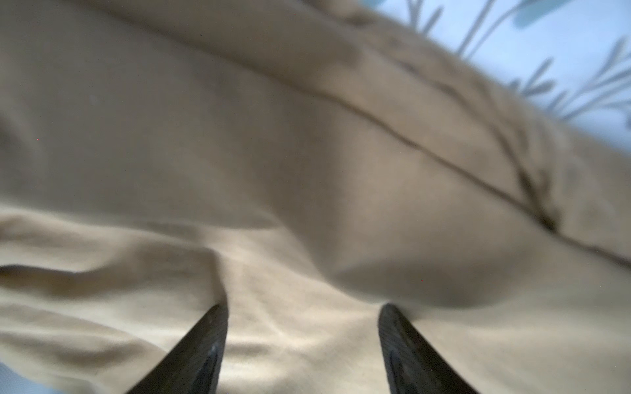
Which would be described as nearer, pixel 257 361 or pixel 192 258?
pixel 192 258

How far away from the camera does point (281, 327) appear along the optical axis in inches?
3.99

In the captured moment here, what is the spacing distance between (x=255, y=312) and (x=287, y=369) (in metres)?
0.041

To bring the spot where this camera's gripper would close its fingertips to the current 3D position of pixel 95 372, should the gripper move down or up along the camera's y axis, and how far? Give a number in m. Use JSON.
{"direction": "down", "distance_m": 0.039}

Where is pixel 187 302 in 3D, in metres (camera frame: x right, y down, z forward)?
(-0.050, 0.045, 0.095)

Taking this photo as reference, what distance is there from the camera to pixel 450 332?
0.298 feet

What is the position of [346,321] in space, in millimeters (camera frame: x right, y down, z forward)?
(18, 53, 97)

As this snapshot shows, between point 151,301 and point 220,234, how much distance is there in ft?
0.156

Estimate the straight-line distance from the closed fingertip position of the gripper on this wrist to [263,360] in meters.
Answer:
0.039

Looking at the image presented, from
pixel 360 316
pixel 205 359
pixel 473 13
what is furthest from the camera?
pixel 360 316

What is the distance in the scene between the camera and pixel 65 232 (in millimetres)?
82

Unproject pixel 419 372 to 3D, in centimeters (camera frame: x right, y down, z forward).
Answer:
(3.3, 4.8, 6.3)

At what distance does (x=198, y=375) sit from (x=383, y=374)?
0.081 metres

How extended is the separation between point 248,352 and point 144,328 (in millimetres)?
49

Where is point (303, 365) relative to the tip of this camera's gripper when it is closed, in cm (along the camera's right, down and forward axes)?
(0.0, 3.1, 1.6)

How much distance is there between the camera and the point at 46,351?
0.111 m

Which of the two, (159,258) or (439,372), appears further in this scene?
(159,258)

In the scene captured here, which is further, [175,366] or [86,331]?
[86,331]

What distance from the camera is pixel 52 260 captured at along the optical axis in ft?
0.284

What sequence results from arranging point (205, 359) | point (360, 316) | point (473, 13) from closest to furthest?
point (473, 13)
point (205, 359)
point (360, 316)

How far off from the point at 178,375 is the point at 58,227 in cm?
6.8

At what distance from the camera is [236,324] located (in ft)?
0.328

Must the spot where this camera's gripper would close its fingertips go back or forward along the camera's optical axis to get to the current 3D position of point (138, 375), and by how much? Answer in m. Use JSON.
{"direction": "forward", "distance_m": 0.019}

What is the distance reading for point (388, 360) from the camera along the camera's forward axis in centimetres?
8.5

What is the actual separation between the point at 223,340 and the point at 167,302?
0.096ft

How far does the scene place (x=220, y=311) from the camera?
8.8 cm

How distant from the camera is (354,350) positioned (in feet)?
0.332
